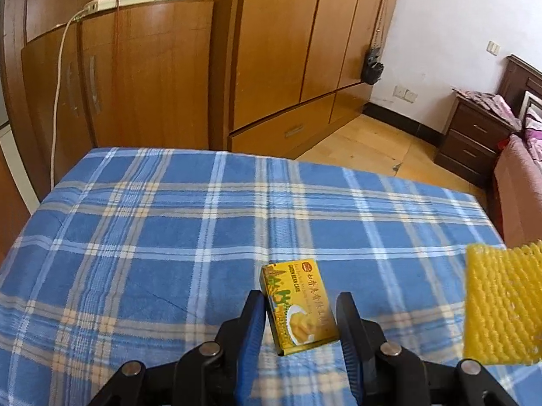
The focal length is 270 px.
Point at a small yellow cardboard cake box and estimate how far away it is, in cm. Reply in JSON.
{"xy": [301, 318], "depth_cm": 11.1}
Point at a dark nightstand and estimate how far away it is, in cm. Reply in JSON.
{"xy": [468, 150], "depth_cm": 147.9}
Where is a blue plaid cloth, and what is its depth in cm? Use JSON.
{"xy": [148, 249], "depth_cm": 19.2}
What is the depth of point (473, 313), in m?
0.122
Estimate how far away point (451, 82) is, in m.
1.543
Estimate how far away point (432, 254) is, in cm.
24.6
